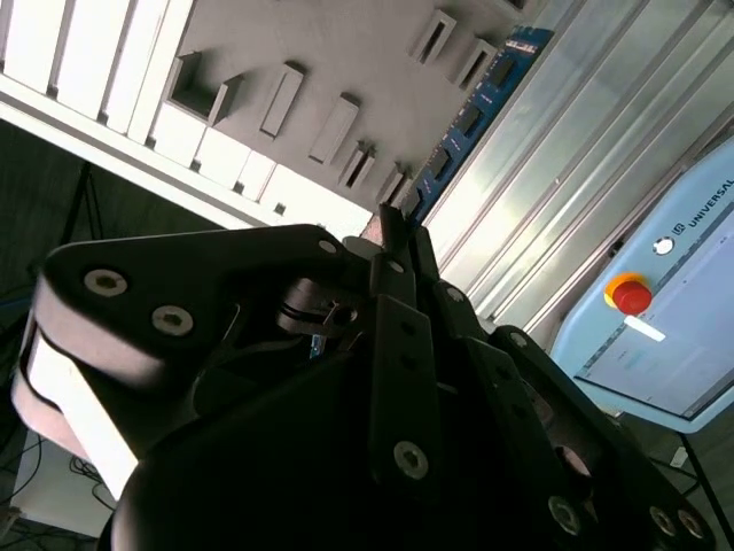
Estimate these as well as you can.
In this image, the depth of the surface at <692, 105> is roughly 14.2in.
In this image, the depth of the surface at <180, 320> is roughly 2.9in.
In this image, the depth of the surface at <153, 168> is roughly 15.4in.
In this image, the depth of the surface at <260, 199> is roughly 15.8in.
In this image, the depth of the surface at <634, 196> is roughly 15.7in.
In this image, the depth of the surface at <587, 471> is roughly 3.8in.
